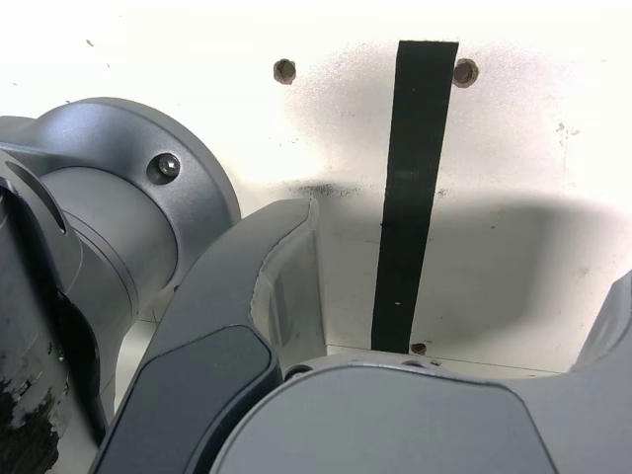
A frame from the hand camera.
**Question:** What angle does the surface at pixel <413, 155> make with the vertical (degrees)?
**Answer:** 89

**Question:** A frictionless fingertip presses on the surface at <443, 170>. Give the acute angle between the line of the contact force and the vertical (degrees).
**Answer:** 0

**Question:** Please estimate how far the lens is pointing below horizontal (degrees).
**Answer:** 58

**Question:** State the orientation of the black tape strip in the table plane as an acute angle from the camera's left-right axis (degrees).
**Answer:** 90

